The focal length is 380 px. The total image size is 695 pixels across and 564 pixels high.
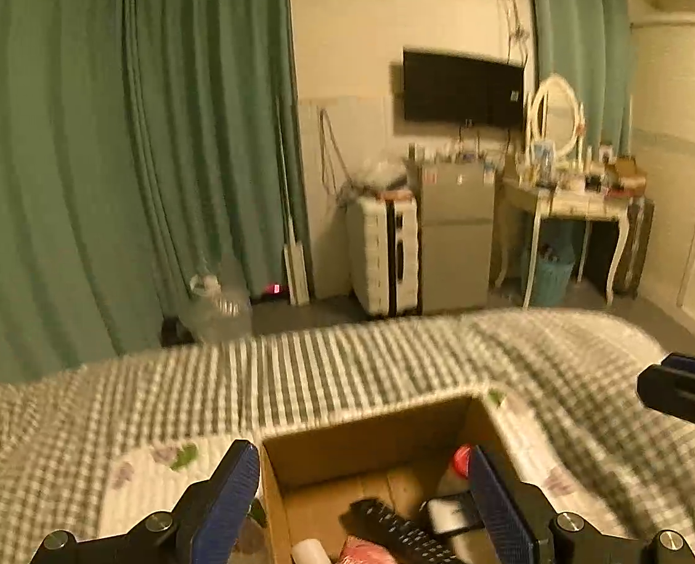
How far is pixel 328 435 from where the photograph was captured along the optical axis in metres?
0.331

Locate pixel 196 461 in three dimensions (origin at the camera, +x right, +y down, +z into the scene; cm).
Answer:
(-18.8, 21.1, 39.9)

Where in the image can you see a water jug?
[217, 304]

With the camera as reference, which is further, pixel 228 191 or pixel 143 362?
pixel 228 191

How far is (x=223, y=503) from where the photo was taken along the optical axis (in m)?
0.087

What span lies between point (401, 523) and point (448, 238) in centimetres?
169.0

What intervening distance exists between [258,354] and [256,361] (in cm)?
1.6

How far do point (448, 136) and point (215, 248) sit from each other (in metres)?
1.501

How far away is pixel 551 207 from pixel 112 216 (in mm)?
2186

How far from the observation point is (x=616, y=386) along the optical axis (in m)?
0.381

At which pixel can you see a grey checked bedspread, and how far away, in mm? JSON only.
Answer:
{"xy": [593, 359], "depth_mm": 448}

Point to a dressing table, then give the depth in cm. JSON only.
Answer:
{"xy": [569, 205], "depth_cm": 176.8}

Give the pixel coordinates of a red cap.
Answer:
(461, 461)

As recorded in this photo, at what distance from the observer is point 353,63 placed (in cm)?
185.3

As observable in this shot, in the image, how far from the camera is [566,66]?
183.8 centimetres

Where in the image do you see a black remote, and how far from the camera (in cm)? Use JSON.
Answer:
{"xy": [414, 541], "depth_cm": 28.9}

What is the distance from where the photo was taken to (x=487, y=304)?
2092 millimetres

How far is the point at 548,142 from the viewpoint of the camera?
1.930 m

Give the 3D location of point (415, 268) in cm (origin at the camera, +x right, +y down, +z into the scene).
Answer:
(33.9, -7.0, 188.5)

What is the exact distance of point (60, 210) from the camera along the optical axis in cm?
110.5

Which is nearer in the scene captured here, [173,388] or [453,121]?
[173,388]

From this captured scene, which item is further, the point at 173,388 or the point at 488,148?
the point at 488,148

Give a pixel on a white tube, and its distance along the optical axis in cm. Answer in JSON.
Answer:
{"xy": [316, 563], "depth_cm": 27.7}
